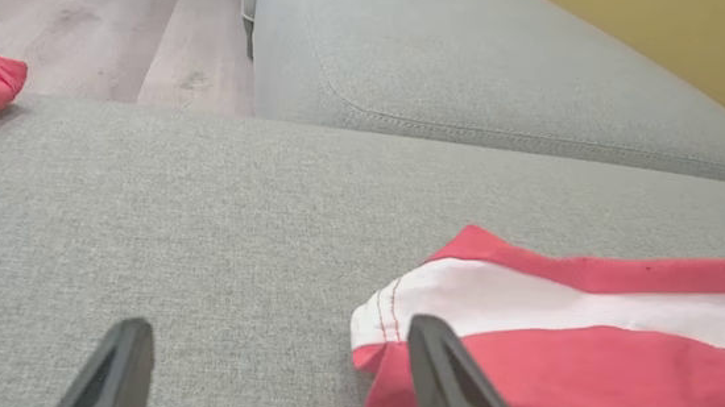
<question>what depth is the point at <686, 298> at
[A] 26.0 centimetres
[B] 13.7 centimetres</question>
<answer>[A] 26.0 centimetres</answer>
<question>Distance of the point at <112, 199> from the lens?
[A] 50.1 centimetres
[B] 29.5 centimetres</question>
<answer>[B] 29.5 centimetres</answer>
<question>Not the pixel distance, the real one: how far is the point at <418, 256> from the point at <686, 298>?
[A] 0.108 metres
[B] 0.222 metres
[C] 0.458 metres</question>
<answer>[A] 0.108 metres</answer>
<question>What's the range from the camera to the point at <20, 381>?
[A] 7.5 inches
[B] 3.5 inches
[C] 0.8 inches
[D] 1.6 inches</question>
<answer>[A] 7.5 inches</answer>
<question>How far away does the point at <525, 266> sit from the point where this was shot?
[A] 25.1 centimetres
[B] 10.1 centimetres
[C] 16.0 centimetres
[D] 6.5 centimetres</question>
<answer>[A] 25.1 centimetres</answer>
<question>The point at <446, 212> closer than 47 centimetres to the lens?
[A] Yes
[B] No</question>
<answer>[A] Yes</answer>
